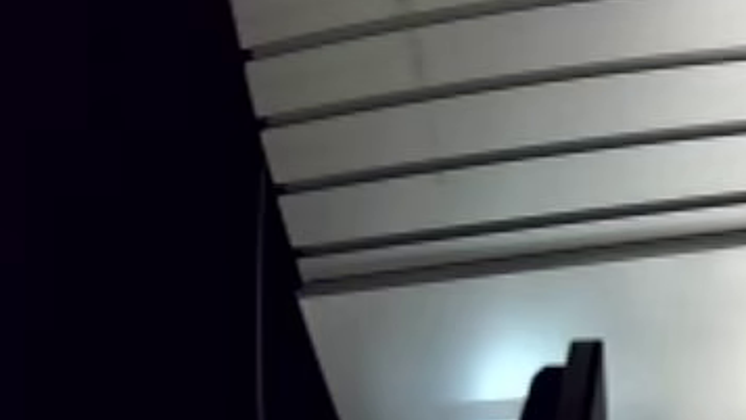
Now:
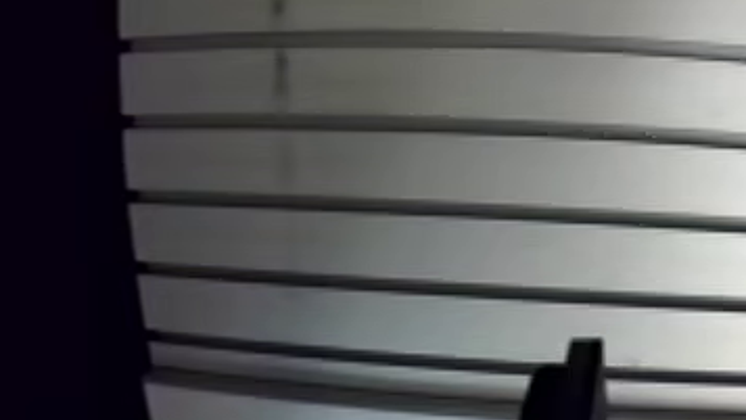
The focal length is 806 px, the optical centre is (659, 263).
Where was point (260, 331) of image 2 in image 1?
[408, 221]
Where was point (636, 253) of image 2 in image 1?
out of view
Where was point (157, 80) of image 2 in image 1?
[272, 9]
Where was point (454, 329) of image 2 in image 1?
[597, 181]
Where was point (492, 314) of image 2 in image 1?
[630, 161]
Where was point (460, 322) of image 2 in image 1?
[602, 174]
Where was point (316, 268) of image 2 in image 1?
[458, 150]
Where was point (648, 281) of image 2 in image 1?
out of view
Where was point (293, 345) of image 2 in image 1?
[442, 229]
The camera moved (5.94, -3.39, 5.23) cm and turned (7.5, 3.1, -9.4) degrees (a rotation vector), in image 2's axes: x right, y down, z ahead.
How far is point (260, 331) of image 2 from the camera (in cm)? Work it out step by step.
Match in image 1: (408, 221)
Lens distortion: too large to triangulate
Depth by eye ≈ 48.0 cm
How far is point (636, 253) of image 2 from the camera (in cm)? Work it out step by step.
Match in image 1: out of view, so can't triangulate
Depth by eye ≈ 47.6 cm
